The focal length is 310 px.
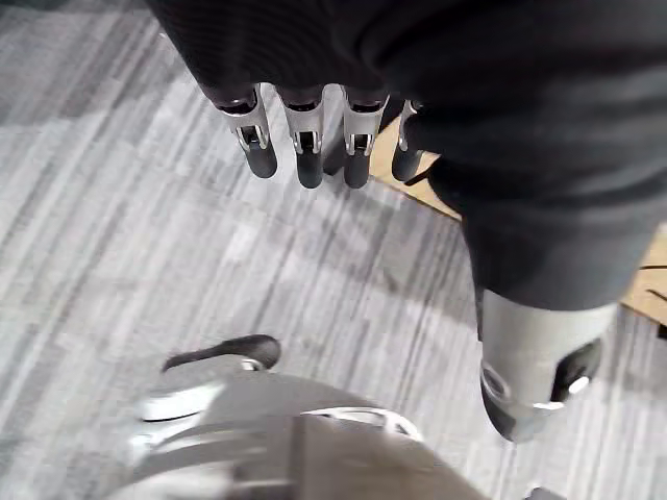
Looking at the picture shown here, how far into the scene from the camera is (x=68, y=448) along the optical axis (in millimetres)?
459

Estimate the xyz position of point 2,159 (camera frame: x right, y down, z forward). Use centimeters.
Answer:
(-51.4, -15.1, 47.0)

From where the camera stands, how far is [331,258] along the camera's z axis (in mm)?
615

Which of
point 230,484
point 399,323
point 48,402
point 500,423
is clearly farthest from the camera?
point 399,323

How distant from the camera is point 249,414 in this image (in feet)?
0.809

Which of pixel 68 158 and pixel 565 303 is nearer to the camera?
pixel 565 303

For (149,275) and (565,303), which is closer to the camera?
(565,303)

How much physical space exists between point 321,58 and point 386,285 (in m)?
0.586

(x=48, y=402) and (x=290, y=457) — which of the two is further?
(x=48, y=402)

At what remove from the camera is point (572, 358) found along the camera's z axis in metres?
0.078

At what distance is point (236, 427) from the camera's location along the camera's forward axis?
0.229 meters

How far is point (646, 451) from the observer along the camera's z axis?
0.839 m

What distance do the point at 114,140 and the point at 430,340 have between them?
2.249 feet

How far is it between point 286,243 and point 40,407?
0.437 m

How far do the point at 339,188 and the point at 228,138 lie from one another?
22.3 cm

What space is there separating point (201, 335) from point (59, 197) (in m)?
0.306

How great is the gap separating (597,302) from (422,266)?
618 millimetres

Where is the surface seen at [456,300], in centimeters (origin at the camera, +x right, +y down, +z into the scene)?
(25.2, 8.9, 69.1)

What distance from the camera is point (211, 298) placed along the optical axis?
21.43 inches

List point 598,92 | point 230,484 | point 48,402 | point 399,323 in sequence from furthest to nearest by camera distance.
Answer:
point 399,323, point 48,402, point 230,484, point 598,92

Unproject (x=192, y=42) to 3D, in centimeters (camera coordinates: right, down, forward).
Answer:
(-3.5, -5.1, 7.5)

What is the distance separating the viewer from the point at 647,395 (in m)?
0.852

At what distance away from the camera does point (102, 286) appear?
1.631 ft
